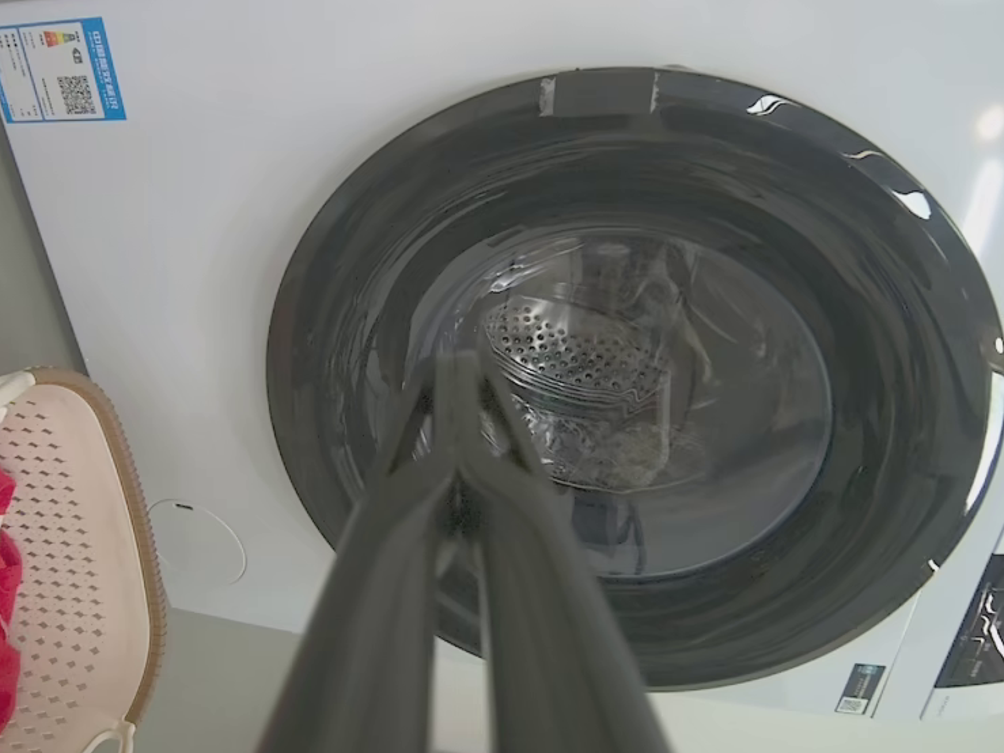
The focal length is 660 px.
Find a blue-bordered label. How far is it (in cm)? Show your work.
Location: (46, 59)
Endpoints: (46, 21), (56, 120)
Apparent size = sqrt((56 - 46)^2 + (120 - 21)^2) = 100 px
Actual size: about 6.6 cm
Depth = focal length * actual size / apparent size = 660 * 6.6 / 100 = 43.6 cm
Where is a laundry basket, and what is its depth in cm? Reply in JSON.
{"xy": [59, 405], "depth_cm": 44.0}
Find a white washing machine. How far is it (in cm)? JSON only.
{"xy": [825, 199], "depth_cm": 38.8}
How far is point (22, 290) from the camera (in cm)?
53.6
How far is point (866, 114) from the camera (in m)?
0.39
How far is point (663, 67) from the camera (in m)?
0.38
